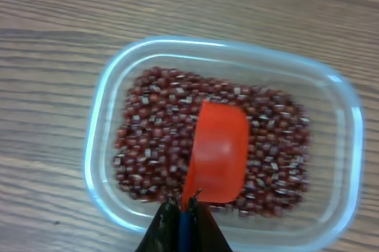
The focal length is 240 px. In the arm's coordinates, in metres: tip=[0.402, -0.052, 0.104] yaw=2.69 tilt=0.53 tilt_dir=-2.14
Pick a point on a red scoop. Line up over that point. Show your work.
Red scoop: at (215, 153)
Going straight down, the gripper lands at: (184, 189)
Error right in the picture ≈ 0.016 m
Error up in the picture ≈ 0.024 m
Picture right, in the arm's axes = (cos(yaw), sin(yaw)) = (cos(2.69), sin(2.69)) = (-0.900, 0.436)
Picture up, in the arm's axes = (-sin(yaw), cos(yaw)) = (-0.436, -0.900)
Move = error right * picture right + error up * picture up = 0.016 * (-0.900, 0.436) + 0.024 * (-0.436, -0.900) = (-0.025, -0.015) m
Goal = tip + move = (0.402, -0.052) + (-0.025, -0.015) = (0.377, -0.067) m
Distance to move = sqrt((-0.025)^2 + (-0.015)^2) = 0.029 m
Lined up before moving (within 0.02 m)? 0.029 >= 0.02, so no
